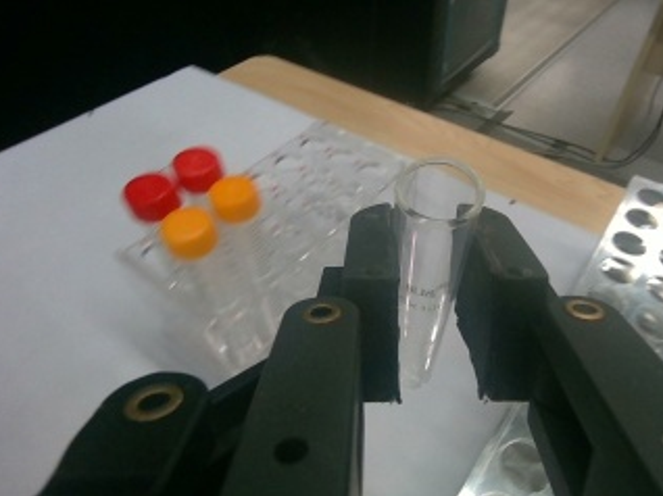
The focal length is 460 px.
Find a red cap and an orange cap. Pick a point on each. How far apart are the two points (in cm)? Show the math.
Red cap: at (149, 190), depth ≈ 18.4 cm
Orange cap: at (190, 236), depth ≈ 17.7 cm
Difference in the image plane ≈ 2.8 cm
Depth difference = 18.4 − 17.7 = 0.7 cm
Distance = √(difference in the image plane² + depth difference²) = √(2.8² + 0.7²) = 2.9 cm
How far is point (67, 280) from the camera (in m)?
0.31
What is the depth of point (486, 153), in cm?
45.6
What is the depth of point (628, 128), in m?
1.70
